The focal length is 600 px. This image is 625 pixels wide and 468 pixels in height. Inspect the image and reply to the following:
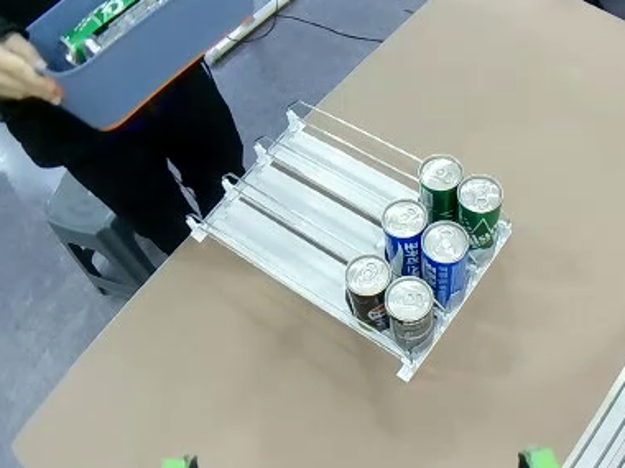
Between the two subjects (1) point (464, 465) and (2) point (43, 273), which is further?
(2) point (43, 273)

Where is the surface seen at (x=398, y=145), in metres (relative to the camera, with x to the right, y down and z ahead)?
(0.127, -0.133, 0.867)

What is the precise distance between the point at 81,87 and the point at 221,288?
327mm

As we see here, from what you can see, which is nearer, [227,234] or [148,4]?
[148,4]

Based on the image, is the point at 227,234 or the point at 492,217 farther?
the point at 227,234

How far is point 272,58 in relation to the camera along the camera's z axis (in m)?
2.358

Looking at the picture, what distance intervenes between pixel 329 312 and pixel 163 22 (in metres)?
0.418

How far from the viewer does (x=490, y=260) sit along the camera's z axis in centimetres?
75.0

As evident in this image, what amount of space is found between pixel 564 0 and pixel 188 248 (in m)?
0.799

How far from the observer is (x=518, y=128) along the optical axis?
2.770ft

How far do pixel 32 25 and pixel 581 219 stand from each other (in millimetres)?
783

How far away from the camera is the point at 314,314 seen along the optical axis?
2.495 ft

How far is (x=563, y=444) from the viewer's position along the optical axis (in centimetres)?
62.0

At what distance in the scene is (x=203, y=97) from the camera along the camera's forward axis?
1.198 metres

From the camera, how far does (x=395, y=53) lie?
96.3 cm

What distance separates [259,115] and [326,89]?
0.274 meters

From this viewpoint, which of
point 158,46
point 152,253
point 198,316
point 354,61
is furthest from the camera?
point 354,61

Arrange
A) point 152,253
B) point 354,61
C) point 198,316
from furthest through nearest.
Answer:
point 354,61
point 152,253
point 198,316

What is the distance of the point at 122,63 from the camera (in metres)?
0.660

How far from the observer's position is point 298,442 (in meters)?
0.682

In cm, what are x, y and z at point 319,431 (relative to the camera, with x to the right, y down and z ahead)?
(0.7, 23.7, 68.5)

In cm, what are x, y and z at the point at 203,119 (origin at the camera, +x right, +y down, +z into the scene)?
(-23.2, -24.4, 122.4)

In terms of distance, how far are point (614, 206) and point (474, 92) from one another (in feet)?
0.929
